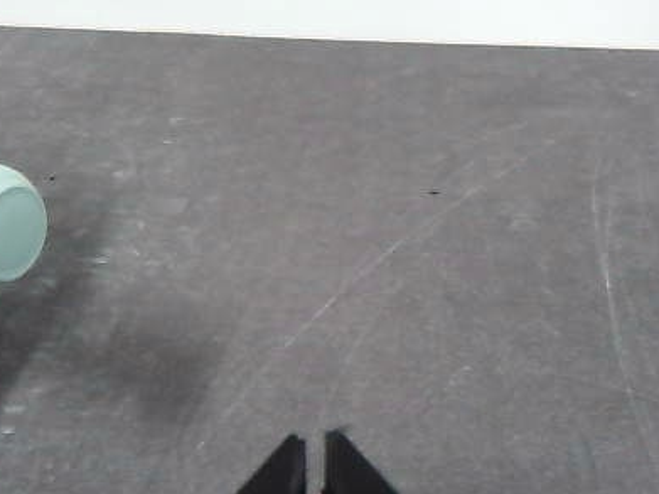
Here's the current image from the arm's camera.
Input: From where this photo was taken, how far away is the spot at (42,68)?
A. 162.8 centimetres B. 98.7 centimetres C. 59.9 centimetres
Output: C.
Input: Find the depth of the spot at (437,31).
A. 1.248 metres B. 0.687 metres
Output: B.
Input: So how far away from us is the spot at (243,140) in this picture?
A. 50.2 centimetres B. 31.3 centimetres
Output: A.
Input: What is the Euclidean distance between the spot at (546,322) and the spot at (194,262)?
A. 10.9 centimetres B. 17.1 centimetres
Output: B.
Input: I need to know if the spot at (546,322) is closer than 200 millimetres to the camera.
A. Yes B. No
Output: B.
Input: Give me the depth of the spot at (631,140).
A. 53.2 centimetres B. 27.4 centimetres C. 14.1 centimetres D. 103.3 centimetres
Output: A.
